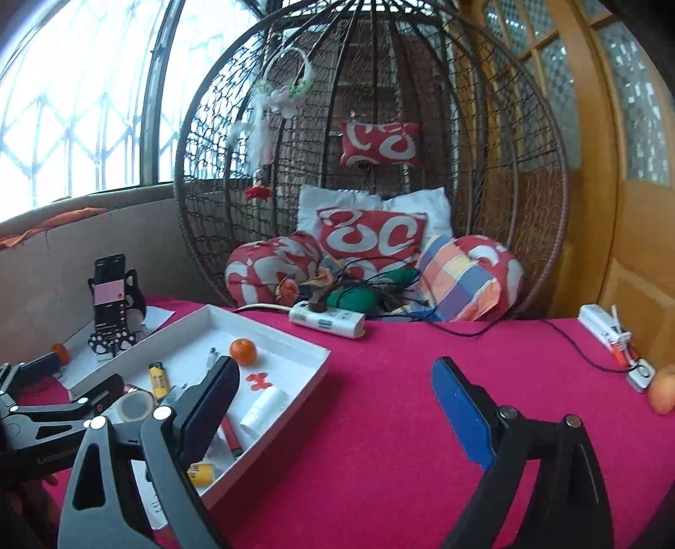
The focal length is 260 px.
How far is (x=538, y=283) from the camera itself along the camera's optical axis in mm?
444

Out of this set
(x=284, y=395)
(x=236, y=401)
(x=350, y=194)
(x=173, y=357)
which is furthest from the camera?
(x=350, y=194)

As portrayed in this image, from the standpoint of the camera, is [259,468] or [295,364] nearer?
[259,468]

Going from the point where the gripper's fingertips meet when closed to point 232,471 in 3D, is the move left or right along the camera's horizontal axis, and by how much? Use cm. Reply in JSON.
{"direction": "left", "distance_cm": 9.1}

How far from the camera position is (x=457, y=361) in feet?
1.185

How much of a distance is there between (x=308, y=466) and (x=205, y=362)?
0.226 m

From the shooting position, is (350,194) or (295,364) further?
(350,194)

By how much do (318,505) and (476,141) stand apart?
1100 mm

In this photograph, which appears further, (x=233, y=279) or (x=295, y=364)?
(x=233, y=279)

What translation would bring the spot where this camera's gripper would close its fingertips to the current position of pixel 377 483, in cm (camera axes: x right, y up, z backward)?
(4.0, -15.4, -6.6)

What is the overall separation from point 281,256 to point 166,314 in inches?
12.06

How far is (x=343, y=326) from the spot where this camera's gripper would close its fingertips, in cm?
29.6

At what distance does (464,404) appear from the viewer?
0.079 m

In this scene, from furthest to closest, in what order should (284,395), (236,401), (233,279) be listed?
(233,279) > (236,401) > (284,395)

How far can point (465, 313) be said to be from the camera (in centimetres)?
47.3

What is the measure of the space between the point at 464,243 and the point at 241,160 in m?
0.707

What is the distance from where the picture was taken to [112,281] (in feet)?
1.132

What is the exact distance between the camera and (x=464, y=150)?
0.784m

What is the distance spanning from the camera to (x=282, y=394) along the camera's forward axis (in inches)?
10.46

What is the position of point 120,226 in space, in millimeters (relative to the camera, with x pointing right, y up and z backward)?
(-536, 149, -476)

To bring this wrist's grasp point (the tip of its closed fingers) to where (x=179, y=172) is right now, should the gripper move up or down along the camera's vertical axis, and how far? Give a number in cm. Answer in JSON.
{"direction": "up", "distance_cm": 30.5}

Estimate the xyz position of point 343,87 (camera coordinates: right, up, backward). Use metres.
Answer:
(0.036, 0.780, -0.807)

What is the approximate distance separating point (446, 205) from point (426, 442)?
0.844 metres

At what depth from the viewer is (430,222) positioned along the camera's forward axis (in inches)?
33.84

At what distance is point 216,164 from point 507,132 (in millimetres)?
891

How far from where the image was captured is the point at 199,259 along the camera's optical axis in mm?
526

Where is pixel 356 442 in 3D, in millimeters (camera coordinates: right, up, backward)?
(23, -169, -244)
